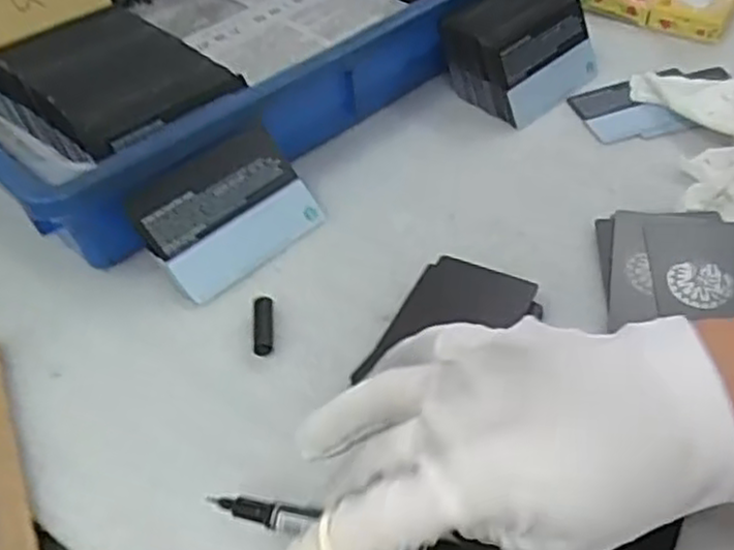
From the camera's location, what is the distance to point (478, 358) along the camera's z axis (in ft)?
0.834

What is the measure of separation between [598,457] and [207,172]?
0.260m

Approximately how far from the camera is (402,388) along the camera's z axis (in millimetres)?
270

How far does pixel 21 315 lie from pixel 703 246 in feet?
1.144

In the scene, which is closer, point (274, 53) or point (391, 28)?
point (391, 28)

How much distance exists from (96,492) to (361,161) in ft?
0.742

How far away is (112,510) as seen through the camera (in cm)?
32.9

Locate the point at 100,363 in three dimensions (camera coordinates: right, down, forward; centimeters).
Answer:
(-12.1, 4.1, 38.2)

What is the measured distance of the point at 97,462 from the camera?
344 millimetres

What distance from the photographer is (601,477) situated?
0.225 meters

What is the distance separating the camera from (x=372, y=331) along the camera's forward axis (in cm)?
37.5

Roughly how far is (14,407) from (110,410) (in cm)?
4.2

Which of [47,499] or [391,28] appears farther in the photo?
[391,28]

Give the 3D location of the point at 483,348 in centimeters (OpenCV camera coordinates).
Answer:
(4.0, 2.5, 25.7)

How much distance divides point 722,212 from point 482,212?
5.21 inches

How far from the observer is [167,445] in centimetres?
34.4

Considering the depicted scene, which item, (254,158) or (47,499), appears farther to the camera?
(254,158)

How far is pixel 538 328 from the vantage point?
0.270m

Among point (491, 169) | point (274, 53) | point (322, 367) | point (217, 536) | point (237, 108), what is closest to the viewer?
point (217, 536)

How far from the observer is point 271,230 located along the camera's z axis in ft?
1.378

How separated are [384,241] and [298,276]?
4.9cm

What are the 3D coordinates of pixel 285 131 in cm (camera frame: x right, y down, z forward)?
(-4.4, -8.2, 45.2)

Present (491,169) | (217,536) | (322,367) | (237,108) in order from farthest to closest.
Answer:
(491,169) → (237,108) → (322,367) → (217,536)
